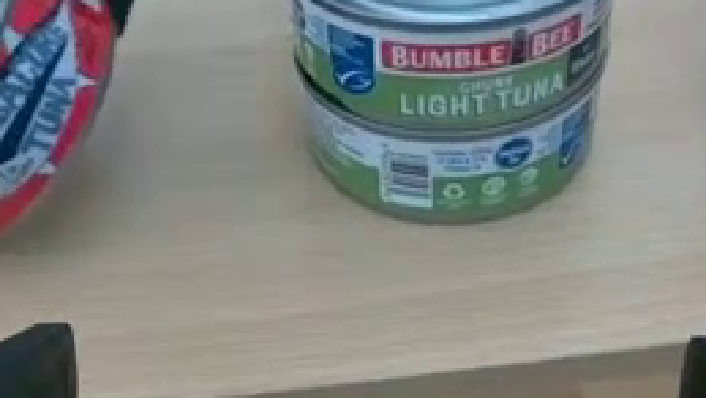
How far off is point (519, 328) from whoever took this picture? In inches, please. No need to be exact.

approx. 8 in

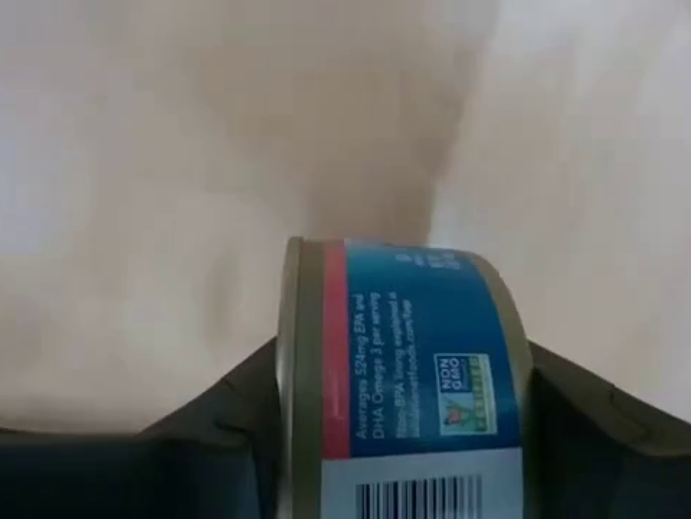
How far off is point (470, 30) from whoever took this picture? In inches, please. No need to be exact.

approx. 5 in

